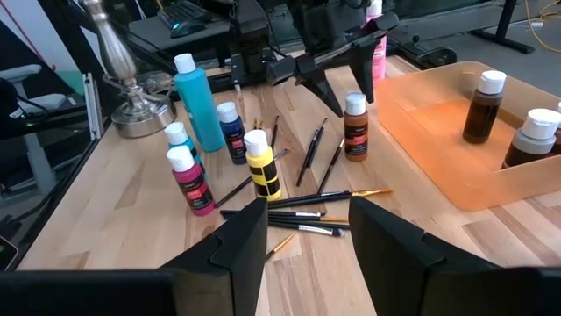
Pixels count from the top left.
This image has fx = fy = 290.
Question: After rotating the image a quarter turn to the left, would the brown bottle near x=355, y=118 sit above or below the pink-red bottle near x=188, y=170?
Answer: above

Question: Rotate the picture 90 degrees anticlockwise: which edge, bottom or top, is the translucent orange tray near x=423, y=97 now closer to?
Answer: top

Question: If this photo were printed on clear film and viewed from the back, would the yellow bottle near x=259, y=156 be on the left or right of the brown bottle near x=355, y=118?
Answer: right

